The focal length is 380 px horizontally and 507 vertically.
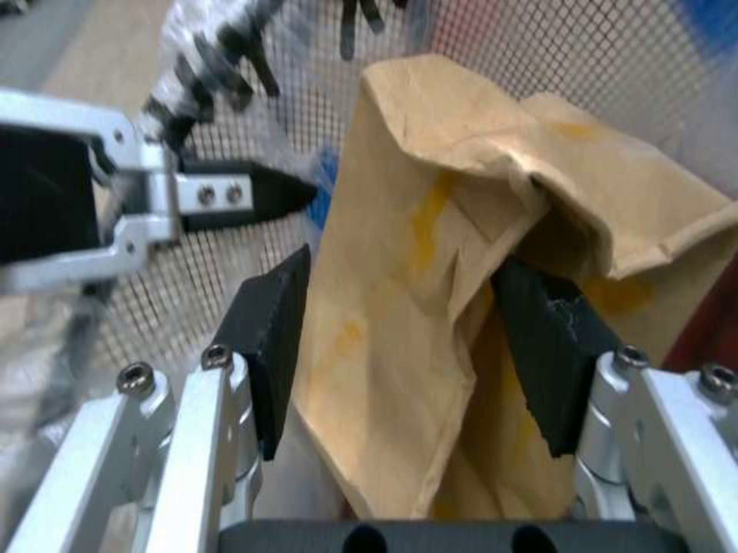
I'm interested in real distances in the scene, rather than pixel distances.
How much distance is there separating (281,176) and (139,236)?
5.8cm

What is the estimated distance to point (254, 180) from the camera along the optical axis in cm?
14.7

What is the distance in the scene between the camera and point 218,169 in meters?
0.139

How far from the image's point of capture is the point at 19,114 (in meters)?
0.091

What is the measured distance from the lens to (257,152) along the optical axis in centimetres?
15.3

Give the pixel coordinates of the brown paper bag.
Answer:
[430,292]

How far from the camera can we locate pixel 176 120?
13.2 cm

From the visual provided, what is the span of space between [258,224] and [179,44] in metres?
0.055

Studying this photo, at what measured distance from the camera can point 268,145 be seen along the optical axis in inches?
6.15

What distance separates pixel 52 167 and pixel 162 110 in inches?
1.58

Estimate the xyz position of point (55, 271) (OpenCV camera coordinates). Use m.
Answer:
(-0.087, -0.001, 0.103)

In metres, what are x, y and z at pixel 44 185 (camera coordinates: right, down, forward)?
(-0.086, -0.018, 0.098)

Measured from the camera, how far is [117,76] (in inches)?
42.67

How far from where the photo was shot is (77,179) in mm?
104
